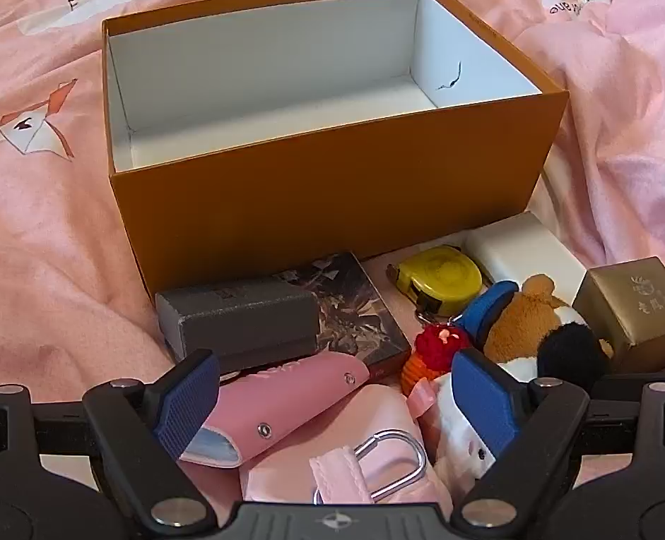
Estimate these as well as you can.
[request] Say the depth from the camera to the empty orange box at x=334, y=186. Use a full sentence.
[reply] From the lens, the empty orange box at x=334, y=186 is about 30.2 centimeters away.
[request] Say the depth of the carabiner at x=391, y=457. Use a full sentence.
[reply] From the lens, the carabiner at x=391, y=457 is about 19.2 centimeters away.
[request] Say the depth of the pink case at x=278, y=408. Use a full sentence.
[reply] From the lens, the pink case at x=278, y=408 is about 23.5 centimeters away.
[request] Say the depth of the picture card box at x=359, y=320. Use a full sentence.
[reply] From the lens, the picture card box at x=359, y=320 is about 32.0 centimeters away.
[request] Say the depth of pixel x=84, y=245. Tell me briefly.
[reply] From the lens, pixel x=84, y=245 is about 34.3 centimeters away.
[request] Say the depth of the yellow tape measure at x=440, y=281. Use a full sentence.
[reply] From the lens, the yellow tape measure at x=440, y=281 is about 34.7 centimeters away.
